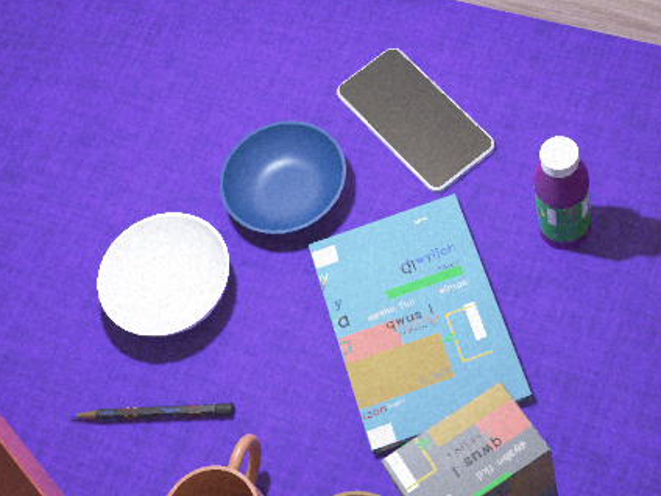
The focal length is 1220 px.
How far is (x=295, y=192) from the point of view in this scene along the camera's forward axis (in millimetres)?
1126

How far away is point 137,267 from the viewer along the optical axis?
1.116 m

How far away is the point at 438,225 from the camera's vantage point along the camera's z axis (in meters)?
1.072

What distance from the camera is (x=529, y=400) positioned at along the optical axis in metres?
0.993

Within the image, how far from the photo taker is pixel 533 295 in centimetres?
103.5

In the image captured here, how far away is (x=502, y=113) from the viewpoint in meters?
1.123

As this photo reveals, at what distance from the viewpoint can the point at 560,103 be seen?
43.90 inches

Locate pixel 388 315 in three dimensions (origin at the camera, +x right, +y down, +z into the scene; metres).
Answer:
(0.050, 0.058, 1.042)

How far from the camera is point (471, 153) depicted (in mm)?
1101

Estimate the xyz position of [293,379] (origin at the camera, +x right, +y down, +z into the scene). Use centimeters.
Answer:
(-3.1, 11.2, 104.6)
